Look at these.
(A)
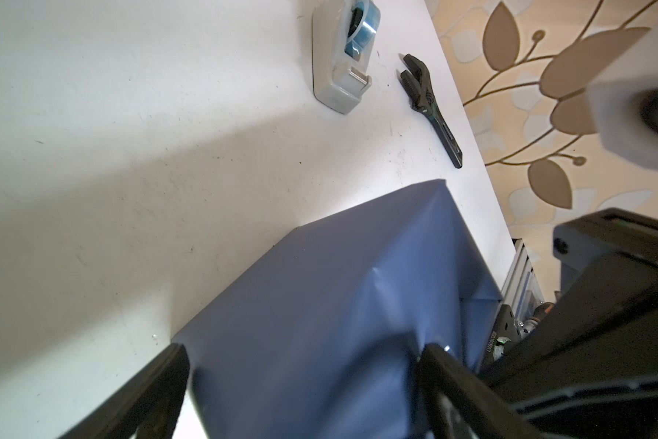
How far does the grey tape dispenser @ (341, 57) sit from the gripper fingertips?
About 264 mm from the grey tape dispenser @ (341, 57).
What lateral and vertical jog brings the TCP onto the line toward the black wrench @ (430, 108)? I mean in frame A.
That's 207 mm to the right and 58 mm up.
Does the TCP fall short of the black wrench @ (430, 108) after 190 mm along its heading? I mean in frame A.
Yes
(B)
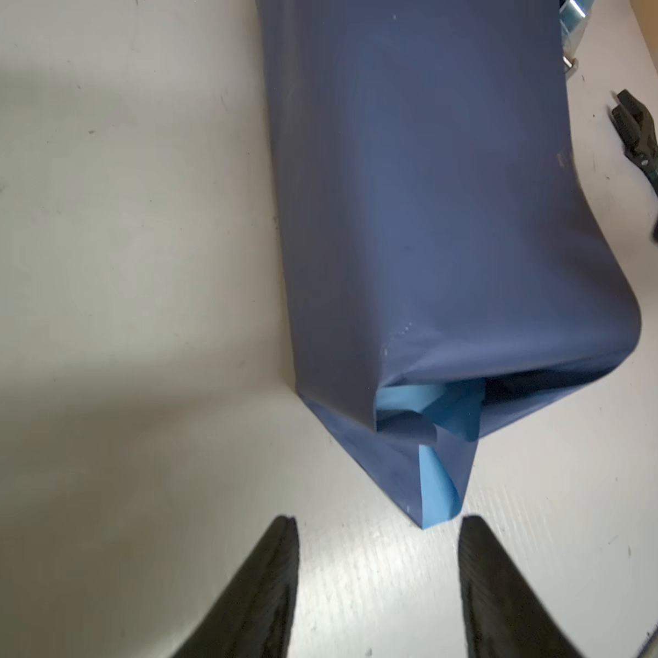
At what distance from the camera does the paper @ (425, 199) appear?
The paper @ (425, 199) sits about 131 mm away.
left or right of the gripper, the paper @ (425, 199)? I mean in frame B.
Pretty sure it's right.
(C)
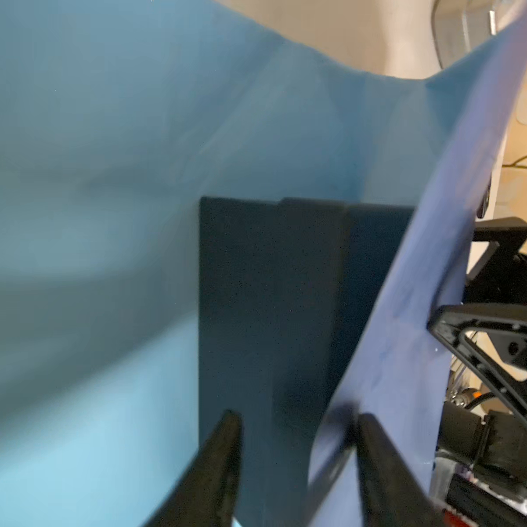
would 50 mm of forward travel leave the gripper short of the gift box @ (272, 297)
No
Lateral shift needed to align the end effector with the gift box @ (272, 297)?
Just about 8 mm to the left.
